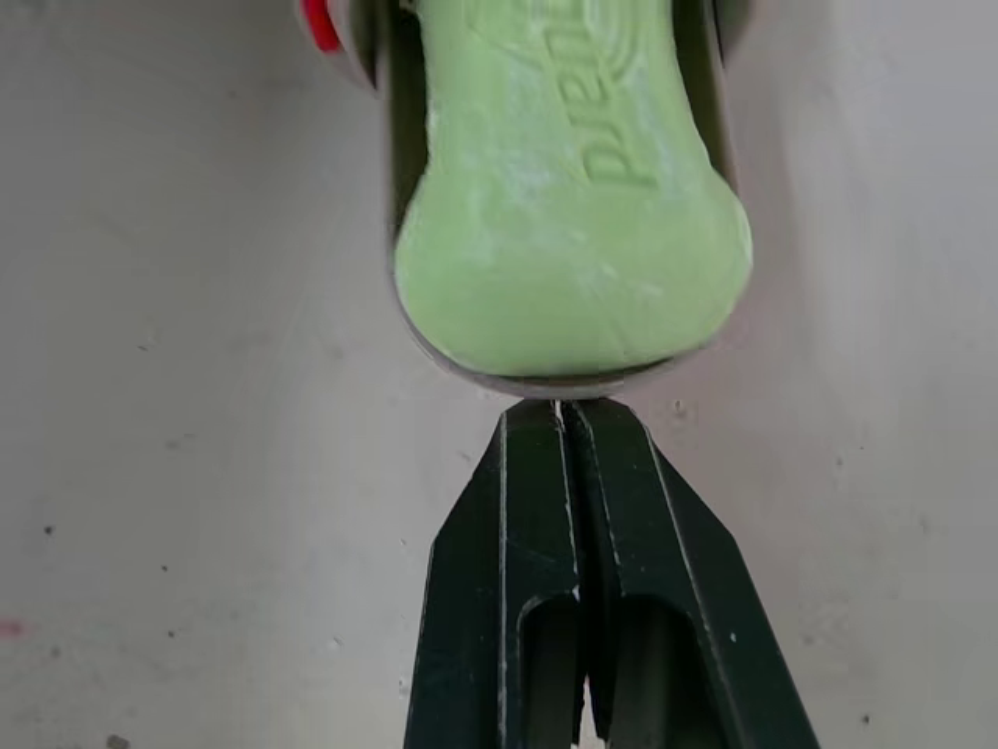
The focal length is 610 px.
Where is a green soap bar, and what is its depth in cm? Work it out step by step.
Location: (577, 241)
Edge pixels: (418, 188), (729, 188)
Apparent size = 729 - 418 = 311 px
Physical size ~ 4.4 cm
Depth = focal length * physical size / apparent size = 610 * 4.4 / 311 = 8.6 cm
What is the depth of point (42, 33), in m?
0.139
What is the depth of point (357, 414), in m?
0.124
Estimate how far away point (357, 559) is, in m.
0.119
